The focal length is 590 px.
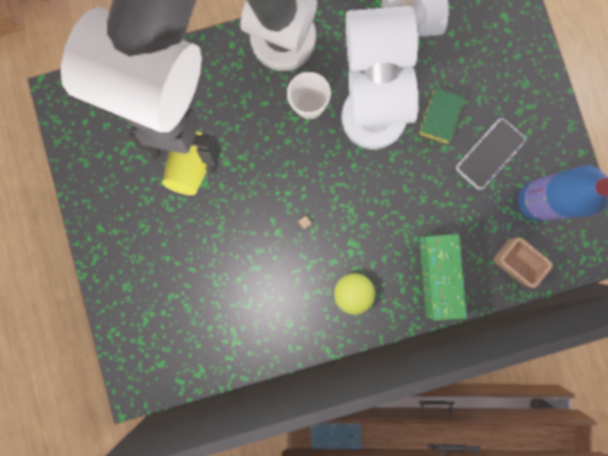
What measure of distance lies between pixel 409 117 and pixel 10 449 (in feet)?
5.77

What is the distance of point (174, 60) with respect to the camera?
0.63 m

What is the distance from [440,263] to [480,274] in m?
0.14

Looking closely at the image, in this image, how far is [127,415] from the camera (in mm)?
1271

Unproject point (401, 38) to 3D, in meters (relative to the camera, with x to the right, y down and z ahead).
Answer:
(0.166, -0.322, 0.983)

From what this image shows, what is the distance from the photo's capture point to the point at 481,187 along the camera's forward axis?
49.26 inches

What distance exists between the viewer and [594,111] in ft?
6.46

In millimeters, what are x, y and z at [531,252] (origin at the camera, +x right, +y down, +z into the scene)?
(476, 50, 1226)

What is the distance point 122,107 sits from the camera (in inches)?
25.75

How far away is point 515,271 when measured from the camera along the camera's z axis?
120.7 cm

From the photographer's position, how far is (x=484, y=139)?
1.25 meters

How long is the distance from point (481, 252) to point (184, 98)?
0.79 metres

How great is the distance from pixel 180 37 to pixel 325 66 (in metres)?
0.68

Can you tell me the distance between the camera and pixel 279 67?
1.26 meters

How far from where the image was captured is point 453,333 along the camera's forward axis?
1373 millimetres

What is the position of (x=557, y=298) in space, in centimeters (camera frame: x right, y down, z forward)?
(61.1, 17.0, 141.6)
